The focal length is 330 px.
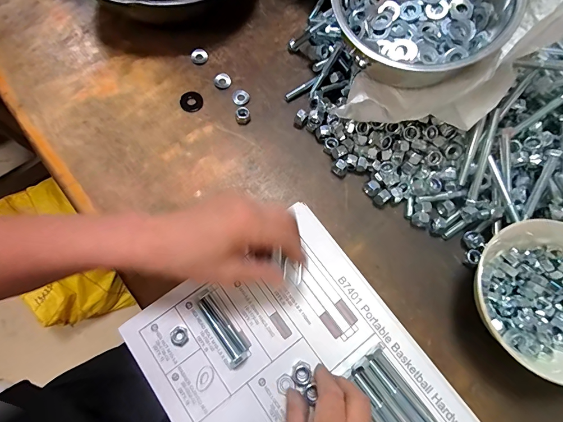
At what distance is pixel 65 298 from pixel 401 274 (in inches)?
34.38

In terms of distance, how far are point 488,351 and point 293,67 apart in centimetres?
41.2

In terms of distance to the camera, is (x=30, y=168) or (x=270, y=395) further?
(x=30, y=168)

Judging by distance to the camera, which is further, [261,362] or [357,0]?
[357,0]

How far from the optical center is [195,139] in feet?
1.353

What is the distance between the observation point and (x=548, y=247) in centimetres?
35.3

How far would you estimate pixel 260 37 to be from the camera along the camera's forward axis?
479 mm

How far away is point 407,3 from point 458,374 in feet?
1.313

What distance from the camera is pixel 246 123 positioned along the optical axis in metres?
0.427

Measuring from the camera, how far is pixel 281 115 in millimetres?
439

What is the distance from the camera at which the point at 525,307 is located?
13.47 inches

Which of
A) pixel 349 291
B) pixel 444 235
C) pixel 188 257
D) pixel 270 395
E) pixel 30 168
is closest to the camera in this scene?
pixel 188 257

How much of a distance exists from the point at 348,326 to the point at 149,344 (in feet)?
0.648

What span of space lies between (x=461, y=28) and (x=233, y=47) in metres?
0.283

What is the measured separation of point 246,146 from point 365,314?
23.9 centimetres

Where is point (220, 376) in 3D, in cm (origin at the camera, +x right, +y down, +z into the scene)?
(-5.9, 15.8, 31.6)

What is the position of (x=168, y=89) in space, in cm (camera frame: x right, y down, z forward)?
(-15.0, -16.0, 43.5)

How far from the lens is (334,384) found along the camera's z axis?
11.00 inches

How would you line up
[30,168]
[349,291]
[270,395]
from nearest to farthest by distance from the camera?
1. [270,395]
2. [349,291]
3. [30,168]

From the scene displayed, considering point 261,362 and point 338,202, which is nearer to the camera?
point 261,362

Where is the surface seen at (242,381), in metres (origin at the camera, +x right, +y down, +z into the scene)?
(-0.037, 0.163, 0.317)

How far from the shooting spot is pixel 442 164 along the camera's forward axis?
0.401 m

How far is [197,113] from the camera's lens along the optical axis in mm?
429
